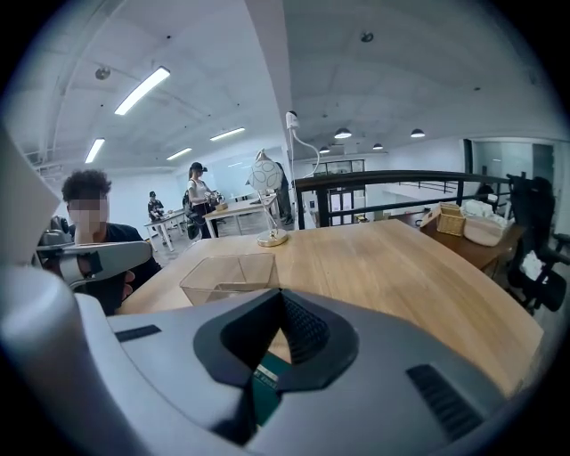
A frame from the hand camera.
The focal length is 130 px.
How far is the spot at column 234, row 238 from the spot at column 182, row 162? Measure in metres.
=> approx. 6.61 metres
How far is the spot at column 313, row 126 from the spot at column 274, row 139? Measure in metres.
=> approx. 1.67 metres
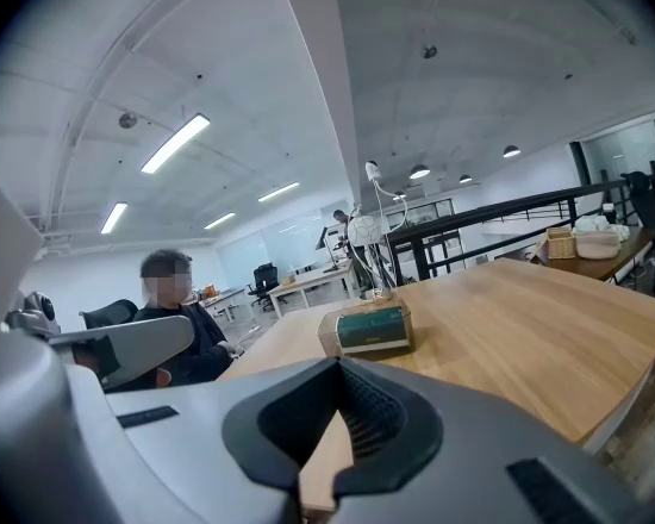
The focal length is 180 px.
How far is the spot at column 287, row 174 from the spot at column 340, row 295? Measure in metres.
=> approx. 3.95 metres
How far is the spot at column 262, row 113 from the spot at column 457, row 153? Measure in metres.
=> approx. 5.80 metres
